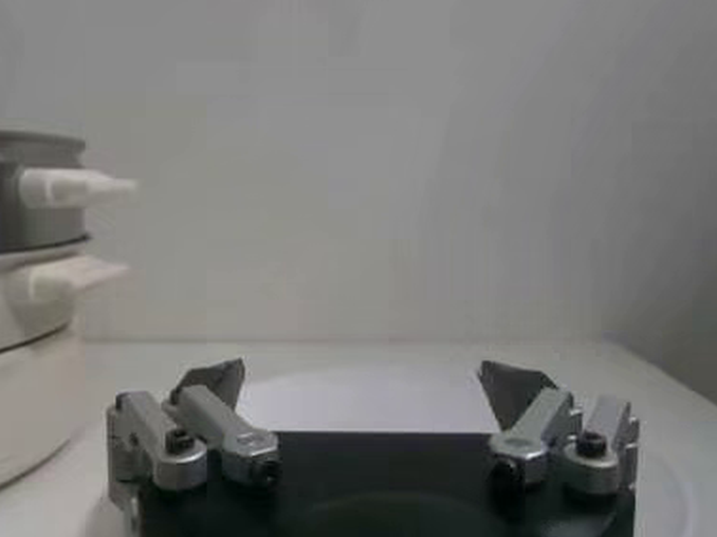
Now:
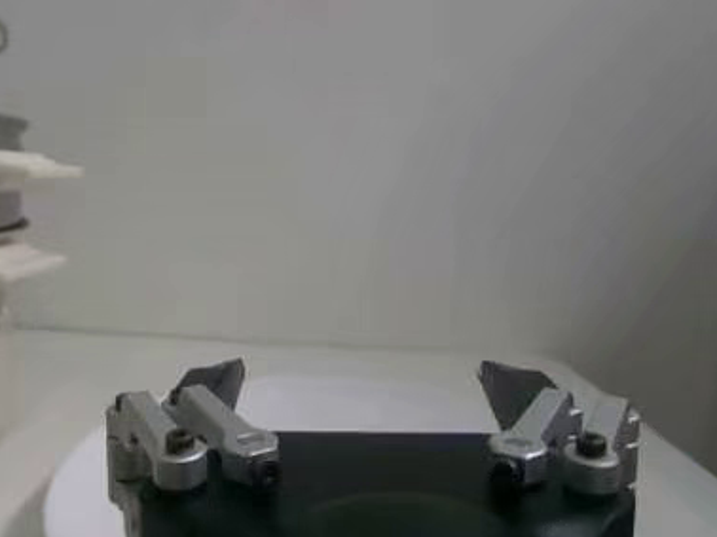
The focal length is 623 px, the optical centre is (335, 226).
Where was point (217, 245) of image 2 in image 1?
[267, 249]
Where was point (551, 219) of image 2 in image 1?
[596, 201]
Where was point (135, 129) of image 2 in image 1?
[183, 144]
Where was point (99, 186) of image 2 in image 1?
[153, 201]
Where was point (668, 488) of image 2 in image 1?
out of view
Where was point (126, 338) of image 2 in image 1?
[187, 344]
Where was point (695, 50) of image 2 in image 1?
out of view
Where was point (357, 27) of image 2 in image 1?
[388, 27]
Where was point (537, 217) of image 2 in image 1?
[583, 200]
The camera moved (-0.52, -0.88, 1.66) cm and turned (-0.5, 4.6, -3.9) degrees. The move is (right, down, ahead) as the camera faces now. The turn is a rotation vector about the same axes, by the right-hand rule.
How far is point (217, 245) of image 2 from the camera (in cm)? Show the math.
In image 1: (267, 249)
Lens distortion: small
With the camera's turn undone = (267, 249) rotated by (0.5, -4.6, 3.9) degrees = (215, 237)
Shift in y = 237 - 245 = -8 px, too small to triangulate
Depth by eye ≈ 70.4 cm
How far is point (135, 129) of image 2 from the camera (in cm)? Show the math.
In image 1: (183, 144)
Lens distortion: small
With the camera's turn undone = (183, 144) rotated by (0.5, -4.6, 3.9) degrees = (135, 124)
Shift in y = 124 - 129 = -5 px, too small to triangulate
Depth by eye ≈ 68.6 cm
